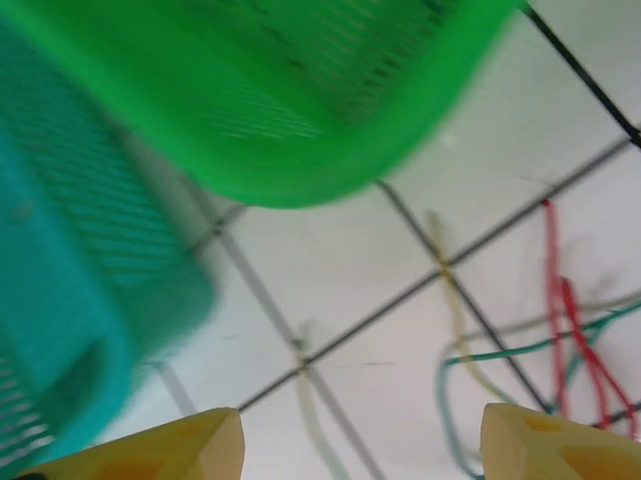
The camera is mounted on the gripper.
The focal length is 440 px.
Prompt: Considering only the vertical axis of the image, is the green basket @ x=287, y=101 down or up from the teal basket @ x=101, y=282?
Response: up

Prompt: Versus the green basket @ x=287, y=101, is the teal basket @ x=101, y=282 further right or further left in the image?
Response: left

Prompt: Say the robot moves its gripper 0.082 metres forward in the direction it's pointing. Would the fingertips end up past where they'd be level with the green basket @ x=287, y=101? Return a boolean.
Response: false

